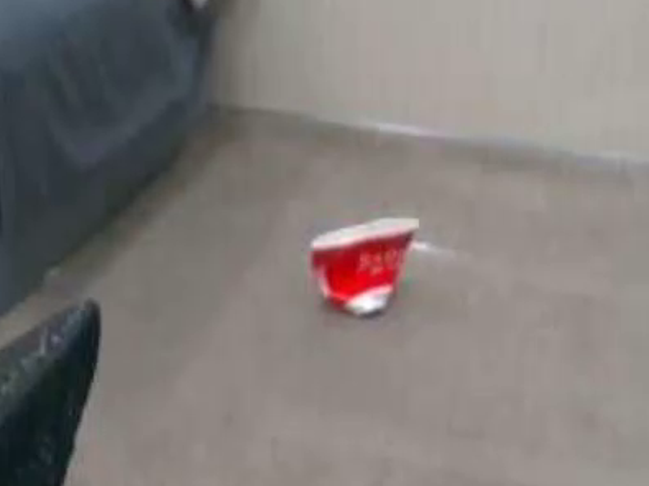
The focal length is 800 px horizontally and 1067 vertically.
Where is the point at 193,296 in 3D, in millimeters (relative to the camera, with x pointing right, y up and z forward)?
(-173, -56, 1064)

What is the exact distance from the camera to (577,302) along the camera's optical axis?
43.23 inches

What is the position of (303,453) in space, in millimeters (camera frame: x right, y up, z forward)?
(-22, -164, 816)

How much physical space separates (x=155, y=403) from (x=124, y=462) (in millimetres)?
91

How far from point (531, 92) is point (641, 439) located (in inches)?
30.08

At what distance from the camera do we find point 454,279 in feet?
3.72

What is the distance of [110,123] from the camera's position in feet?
3.74

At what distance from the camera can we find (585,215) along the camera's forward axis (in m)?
1.31

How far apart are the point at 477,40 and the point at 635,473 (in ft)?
2.77

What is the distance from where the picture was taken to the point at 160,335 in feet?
3.24

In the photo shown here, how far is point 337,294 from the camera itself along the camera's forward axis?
1032 millimetres

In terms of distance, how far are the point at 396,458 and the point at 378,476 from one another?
0.110 ft

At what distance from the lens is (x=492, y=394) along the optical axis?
36.15 inches

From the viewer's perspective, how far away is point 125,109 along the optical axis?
1178 mm

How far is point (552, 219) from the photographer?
1308 mm

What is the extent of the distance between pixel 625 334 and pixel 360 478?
1.459 ft

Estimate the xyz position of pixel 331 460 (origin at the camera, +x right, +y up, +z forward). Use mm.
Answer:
(7, -169, 812)

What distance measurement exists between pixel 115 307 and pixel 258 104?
2.233ft
